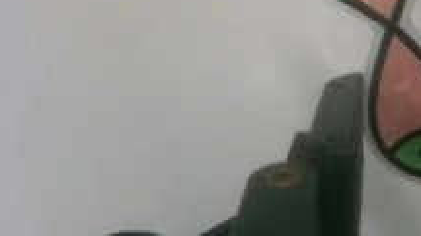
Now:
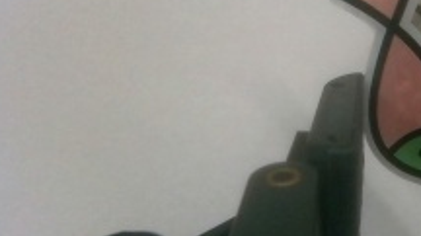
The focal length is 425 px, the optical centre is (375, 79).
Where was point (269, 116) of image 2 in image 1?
[320, 17]
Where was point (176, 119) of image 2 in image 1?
[222, 9]
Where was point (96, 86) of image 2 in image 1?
out of view
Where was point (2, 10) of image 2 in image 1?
out of view
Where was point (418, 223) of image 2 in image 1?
out of view
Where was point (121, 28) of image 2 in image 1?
out of view
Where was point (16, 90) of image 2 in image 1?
out of view
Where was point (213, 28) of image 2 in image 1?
out of view
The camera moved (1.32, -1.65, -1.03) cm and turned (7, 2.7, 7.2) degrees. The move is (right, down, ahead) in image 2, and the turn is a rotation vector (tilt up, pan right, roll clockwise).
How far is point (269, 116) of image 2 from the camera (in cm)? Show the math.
In image 1: (320, 17)
Lens distortion: small
With the camera's turn undone = (320, 17) rotated by (-7, -2.7, -7.2) degrees = (296, 78)
Shift in y = 78 - 116 = -38 px
Pixels from centre = 78 - 79 = -1 px
Depth = (focal length * move down - pixels from centre * move ahead) / shift = (425 * (-1.65) - (-1) * (-1.03)) / (-38) = (-701.25 - 1.03) / (-38) = -702.28 / (-38) = 18.5 cm
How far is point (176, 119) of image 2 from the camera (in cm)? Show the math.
In image 1: (222, 9)
Lens distortion: small
With the camera's turn undone = (222, 9) rotated by (-7, -2.7, -7.2) degrees = (196, 82)
Shift in y = 82 - 119 = -37 px
Pixels from centre = 82 - 79 = 3 px
Depth = (focal length * move down - pixels from centre * move ahead) / shift = (425 * (-1.65) - 3 * (-1.03)) / (-37) = (-701.25 - (-3.09)) / (-37) = -698.16 / (-37) = 18.9 cm
